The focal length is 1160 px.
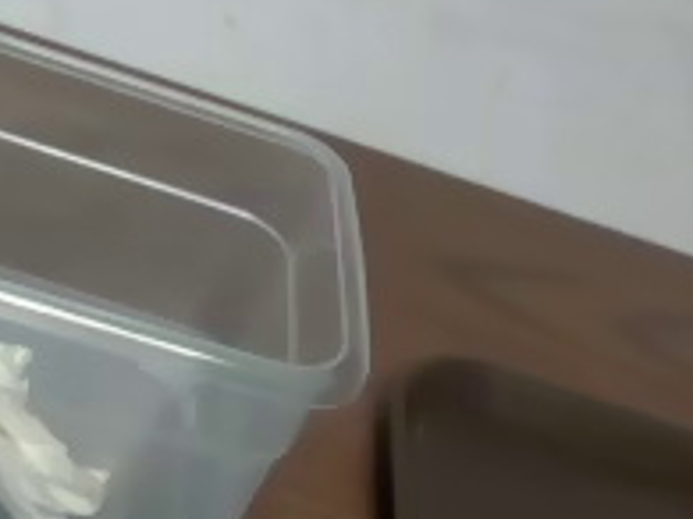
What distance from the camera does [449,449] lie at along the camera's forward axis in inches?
17.49

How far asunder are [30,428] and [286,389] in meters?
0.071

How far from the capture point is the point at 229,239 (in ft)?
1.302

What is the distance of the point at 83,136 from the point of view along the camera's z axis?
38.5 cm

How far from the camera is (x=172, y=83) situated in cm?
62.3

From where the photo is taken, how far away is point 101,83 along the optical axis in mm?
377

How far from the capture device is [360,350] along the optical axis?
0.296 metres

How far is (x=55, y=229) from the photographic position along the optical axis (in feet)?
1.315

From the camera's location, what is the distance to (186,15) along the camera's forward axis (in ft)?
1.984

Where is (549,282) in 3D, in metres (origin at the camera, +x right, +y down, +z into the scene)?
(0.098, 0.011, 0.604)

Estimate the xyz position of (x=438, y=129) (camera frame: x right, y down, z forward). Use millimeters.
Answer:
(47, -71, 649)

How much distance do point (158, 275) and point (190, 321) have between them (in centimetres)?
2.0

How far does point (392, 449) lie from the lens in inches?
16.30

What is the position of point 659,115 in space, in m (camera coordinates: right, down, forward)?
(0.163, -0.078, 0.656)
